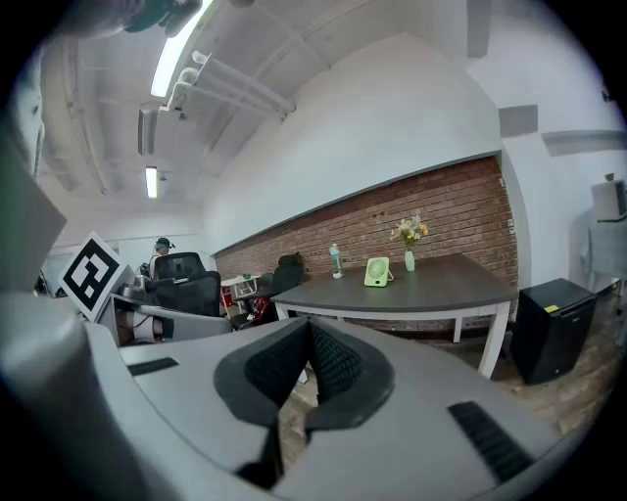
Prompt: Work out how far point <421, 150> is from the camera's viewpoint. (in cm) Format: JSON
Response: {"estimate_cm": 83.1}

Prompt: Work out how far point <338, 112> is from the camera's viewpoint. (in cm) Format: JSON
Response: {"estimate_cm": 115.9}

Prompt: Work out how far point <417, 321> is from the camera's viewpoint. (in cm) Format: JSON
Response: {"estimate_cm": 109.0}

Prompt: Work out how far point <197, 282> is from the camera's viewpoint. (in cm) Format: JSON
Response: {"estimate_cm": 81.9}

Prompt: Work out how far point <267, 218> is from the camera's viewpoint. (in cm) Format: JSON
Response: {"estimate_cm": 194.9}

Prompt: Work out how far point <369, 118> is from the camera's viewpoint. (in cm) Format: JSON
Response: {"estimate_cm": 100.6}

